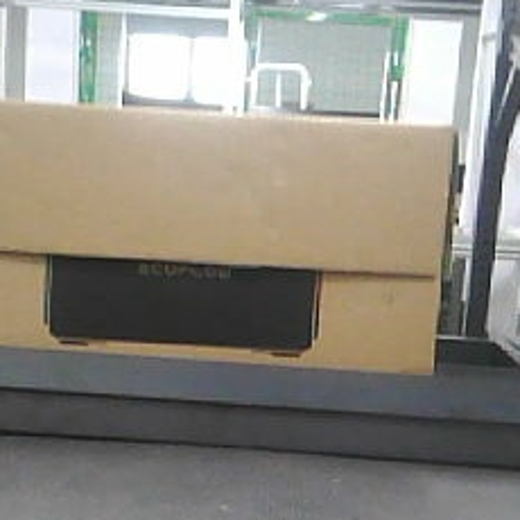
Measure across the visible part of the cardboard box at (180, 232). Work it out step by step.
True size ≈ 20.7 cm
Endpoints: (172, 354), (188, 113)
Size in the image = sqrt((188 - 172)^2 + (354 - 113)^2) = 242 px
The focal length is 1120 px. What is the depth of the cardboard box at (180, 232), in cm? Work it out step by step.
Depth = focal length * true size / size in the image = 1120 * 20.7 / 242 = 95.8 cm
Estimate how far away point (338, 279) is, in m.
0.946
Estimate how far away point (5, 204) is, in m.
0.940
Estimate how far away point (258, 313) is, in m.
0.950
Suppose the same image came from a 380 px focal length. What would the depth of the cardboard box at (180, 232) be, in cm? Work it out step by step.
Depth = focal length * true size / size in the image = 380 * 20.7 / 242 = 32.5 cm
